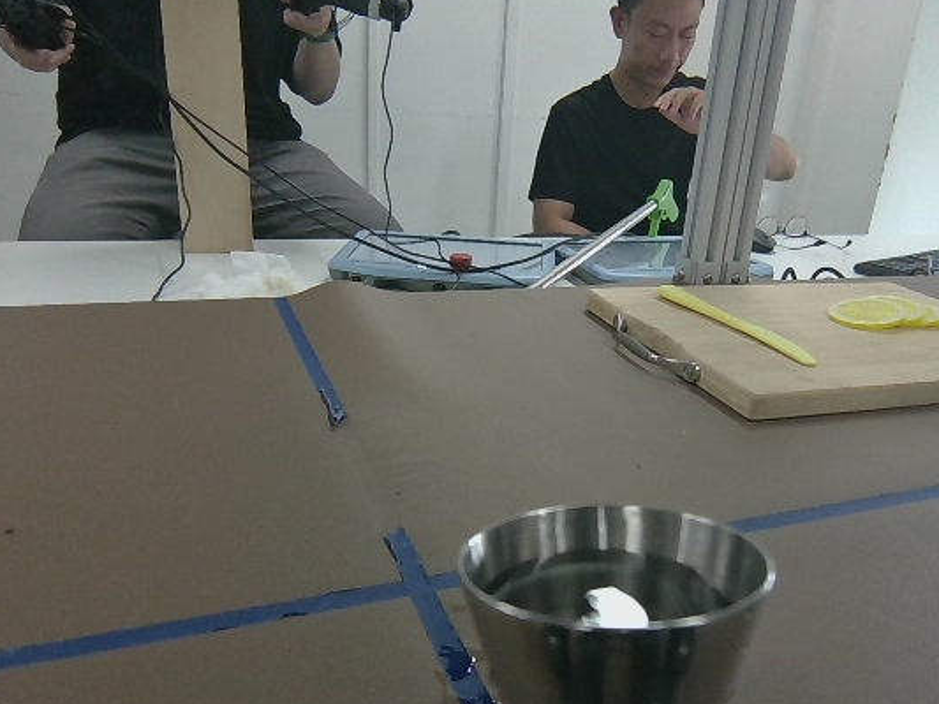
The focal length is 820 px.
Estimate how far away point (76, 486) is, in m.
0.361
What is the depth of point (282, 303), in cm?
63.2
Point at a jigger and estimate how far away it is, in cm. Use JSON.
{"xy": [617, 650], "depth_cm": 10.8}
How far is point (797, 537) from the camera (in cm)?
37.1
